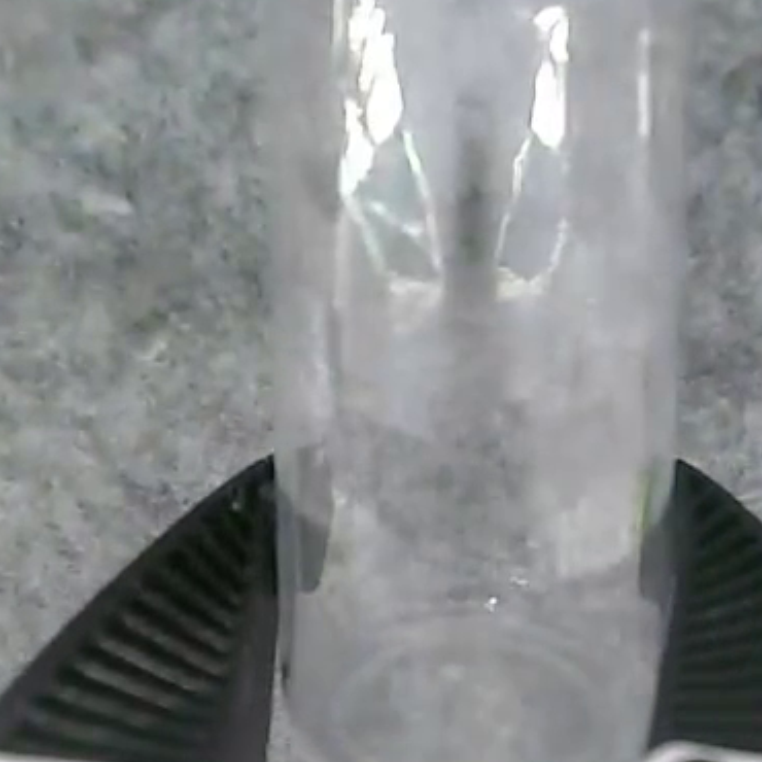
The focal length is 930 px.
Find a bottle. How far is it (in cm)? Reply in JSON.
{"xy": [474, 31], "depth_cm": 10.9}
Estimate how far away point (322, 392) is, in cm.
12.6
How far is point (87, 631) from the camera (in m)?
0.092
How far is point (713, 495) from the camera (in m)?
0.119
